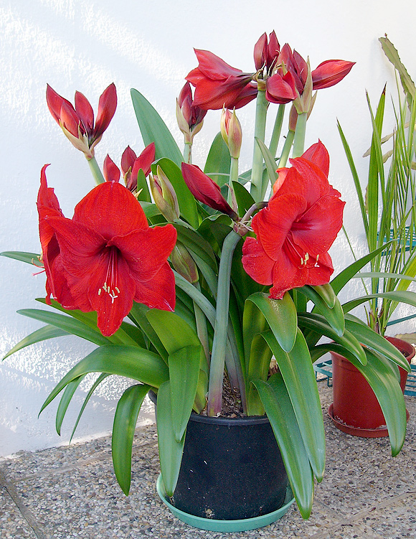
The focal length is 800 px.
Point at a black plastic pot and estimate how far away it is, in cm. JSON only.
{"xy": [229, 469], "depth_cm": 135.5}
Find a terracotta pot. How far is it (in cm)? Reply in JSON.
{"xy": [360, 396], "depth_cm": 179.2}
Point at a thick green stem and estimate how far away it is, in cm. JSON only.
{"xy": [221, 325], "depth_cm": 131.9}
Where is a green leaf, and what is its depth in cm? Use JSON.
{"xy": [303, 397], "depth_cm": 123.7}
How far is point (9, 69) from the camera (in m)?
1.587
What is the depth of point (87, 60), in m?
1.672
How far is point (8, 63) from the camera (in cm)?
158.4
